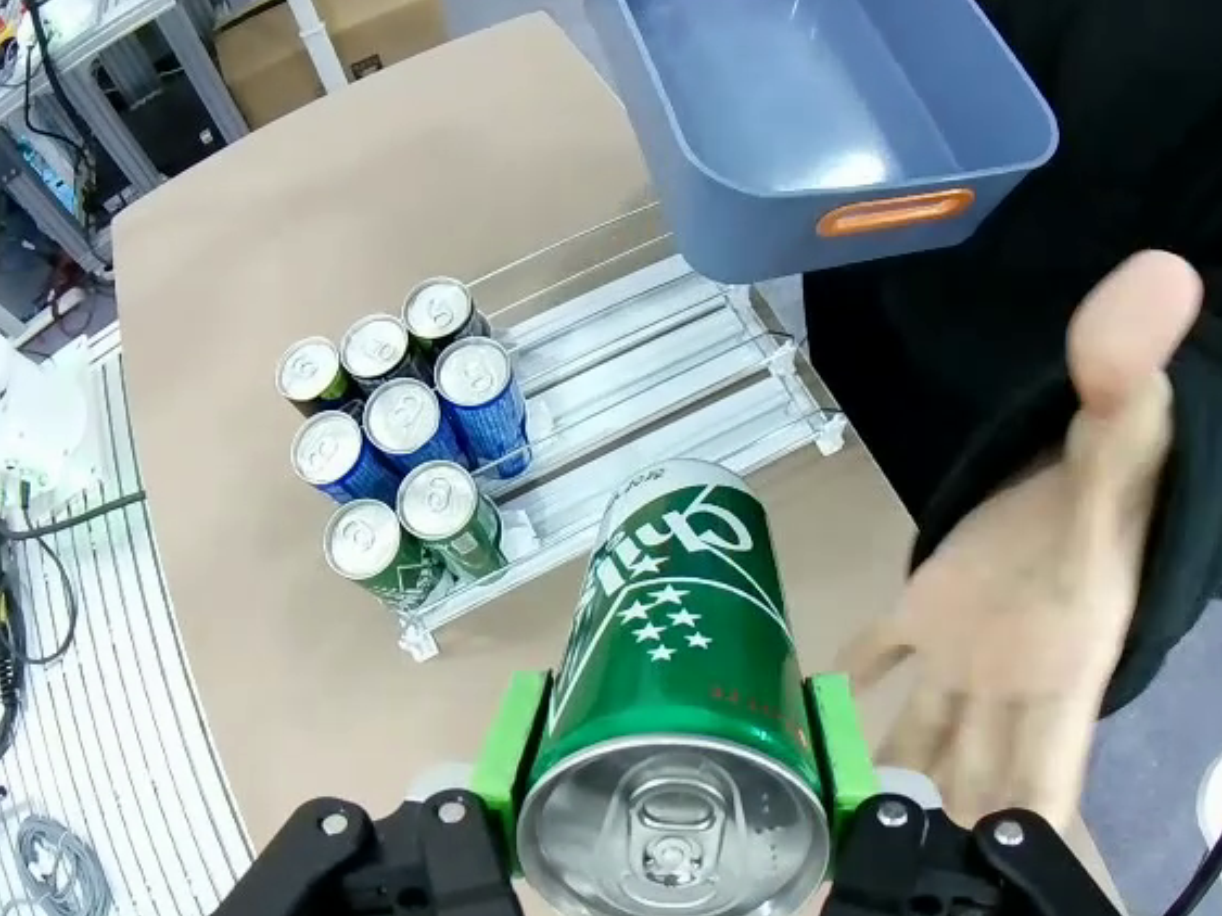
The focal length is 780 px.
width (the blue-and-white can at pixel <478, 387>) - 0.050 m.
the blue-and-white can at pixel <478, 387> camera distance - 0.499 m.
